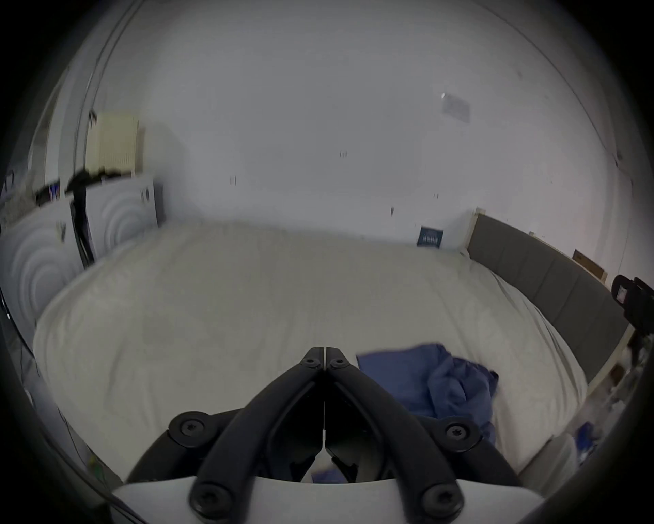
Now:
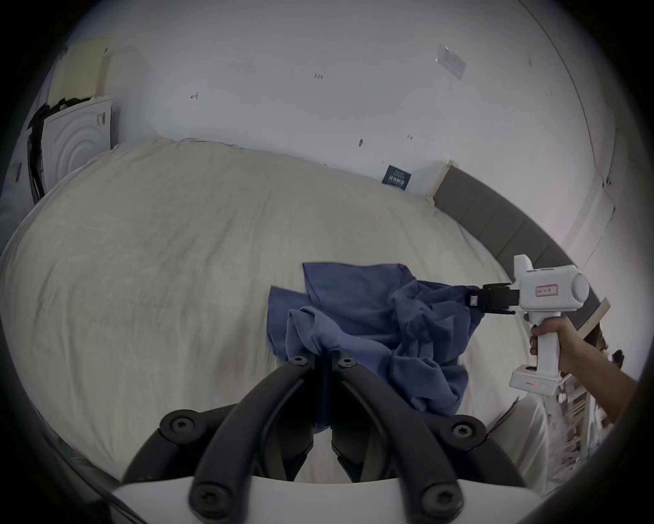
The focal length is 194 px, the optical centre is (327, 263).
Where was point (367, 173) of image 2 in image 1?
[402, 239]
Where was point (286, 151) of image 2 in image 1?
[325, 228]
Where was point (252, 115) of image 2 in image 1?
[289, 197]
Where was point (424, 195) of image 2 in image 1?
[458, 249]
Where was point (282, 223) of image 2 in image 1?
[334, 318]
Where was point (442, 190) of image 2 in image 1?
[475, 239]
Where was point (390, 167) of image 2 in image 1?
[423, 228]
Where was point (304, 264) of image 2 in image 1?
[357, 356]
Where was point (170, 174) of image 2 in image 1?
[226, 266]
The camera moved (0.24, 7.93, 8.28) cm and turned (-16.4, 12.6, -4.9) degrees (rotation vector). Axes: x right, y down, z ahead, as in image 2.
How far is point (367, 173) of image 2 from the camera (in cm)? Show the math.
Same point in image 1: (402, 239)
Lens distortion: too large to triangulate
Depth ≈ 108.7 cm
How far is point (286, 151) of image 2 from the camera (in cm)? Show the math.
Same point in image 1: (325, 228)
Lens distortion: too large to triangulate
Depth ≈ 94.4 cm
